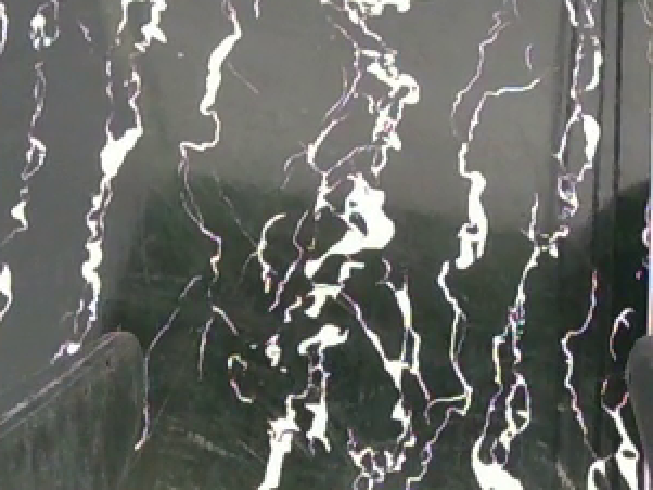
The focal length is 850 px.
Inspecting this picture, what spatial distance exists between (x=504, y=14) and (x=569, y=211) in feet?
0.396

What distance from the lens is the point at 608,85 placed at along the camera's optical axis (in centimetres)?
45.2

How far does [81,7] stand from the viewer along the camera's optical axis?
17.69 inches

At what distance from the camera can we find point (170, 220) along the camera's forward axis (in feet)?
1.349

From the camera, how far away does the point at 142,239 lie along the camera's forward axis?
407 millimetres

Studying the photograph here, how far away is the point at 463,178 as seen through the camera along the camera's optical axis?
1.401ft

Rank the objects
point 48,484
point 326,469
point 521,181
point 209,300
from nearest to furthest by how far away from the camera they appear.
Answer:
point 48,484, point 326,469, point 209,300, point 521,181

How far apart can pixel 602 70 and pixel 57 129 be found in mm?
286

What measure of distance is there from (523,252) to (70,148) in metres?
0.227

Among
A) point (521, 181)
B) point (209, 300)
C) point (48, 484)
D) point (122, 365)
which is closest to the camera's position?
point (48, 484)

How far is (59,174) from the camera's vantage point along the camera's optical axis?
41.6 centimetres

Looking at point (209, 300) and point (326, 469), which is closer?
point (326, 469)

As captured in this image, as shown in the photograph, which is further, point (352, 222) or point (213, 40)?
point (213, 40)

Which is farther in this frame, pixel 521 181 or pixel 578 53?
pixel 578 53

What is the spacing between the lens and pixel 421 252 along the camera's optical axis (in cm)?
41.2

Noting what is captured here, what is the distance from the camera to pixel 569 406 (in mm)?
389

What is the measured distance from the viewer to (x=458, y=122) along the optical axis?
17.25 inches

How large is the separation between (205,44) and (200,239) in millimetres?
108

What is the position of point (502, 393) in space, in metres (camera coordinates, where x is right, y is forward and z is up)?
(0.082, 0.390, -0.070)

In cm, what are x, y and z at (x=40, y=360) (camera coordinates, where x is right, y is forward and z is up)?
(-12.6, 38.5, -5.1)

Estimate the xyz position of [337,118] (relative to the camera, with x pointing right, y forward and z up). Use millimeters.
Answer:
(6, 435, 65)

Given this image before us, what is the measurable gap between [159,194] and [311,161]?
0.247 feet

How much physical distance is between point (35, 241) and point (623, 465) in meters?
0.292
